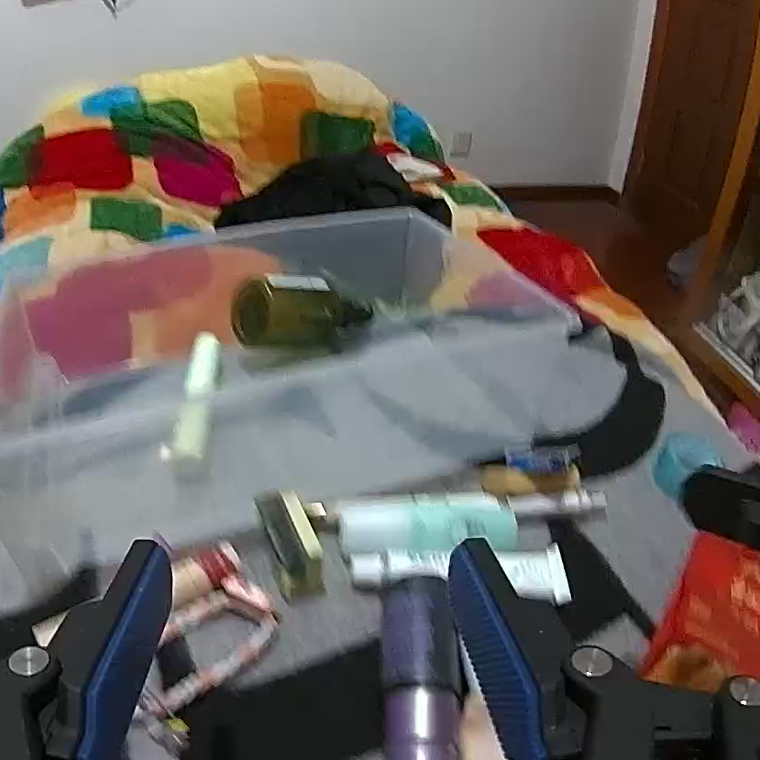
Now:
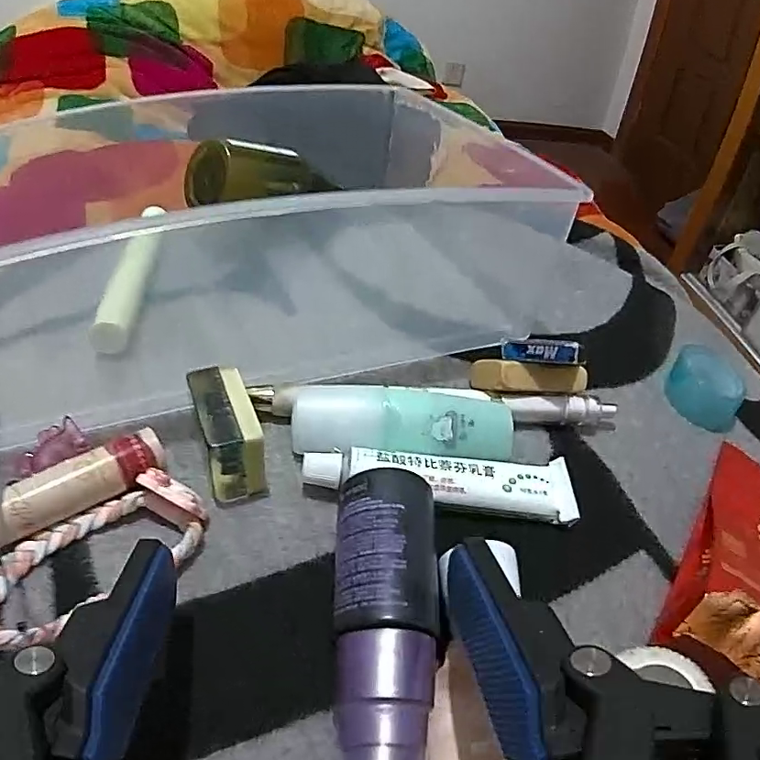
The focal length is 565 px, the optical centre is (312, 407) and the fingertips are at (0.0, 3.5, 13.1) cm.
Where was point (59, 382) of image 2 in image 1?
[143, 502]
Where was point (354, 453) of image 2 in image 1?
[390, 554]
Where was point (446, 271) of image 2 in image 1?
[462, 384]
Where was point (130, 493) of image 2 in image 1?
[215, 595]
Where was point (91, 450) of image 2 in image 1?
[180, 560]
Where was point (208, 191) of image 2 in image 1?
[254, 324]
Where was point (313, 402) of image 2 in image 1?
[355, 515]
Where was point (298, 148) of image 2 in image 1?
[327, 274]
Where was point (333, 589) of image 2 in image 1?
[379, 662]
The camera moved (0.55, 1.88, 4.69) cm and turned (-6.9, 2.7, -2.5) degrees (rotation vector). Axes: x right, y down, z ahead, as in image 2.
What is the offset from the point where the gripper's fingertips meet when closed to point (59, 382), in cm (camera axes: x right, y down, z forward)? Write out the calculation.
Same point in image 1: (143, 502)
Lens distortion: too large to triangulate
Depth ≈ 16.2 cm
Right of the camera ≈ -7.8 cm
Down from the camera ≈ -0.8 cm
Offset = (right, down, depth) − fingertips = (-7.8, -0.8, 16.2) − (0.0, 3.5, 13.1) = (-7.8, -4.3, 3.1) cm
Between the fingers? no
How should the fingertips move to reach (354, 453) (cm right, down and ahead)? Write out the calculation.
Same point in image 1: (390, 554)
Lens distortion: too large to triangulate
Depth ≈ 16.3 cm
Right of the camera = (x − centre x) × depth ÷ focal length = (354 − 312) × 16.3 ÷ 565 = 1.2 cm
Down from the camera = (y − centre y) × depth ÷ focal length = (453 − 407) × 16.3 ÷ 565 = 1.3 cm
Offset = (right, down, depth) − fingertips = (1.2, 1.3, 16.3) − (0.0, 3.5, 13.1) = (1.2, -2.2, 3.2) cm
Between the fingers? no
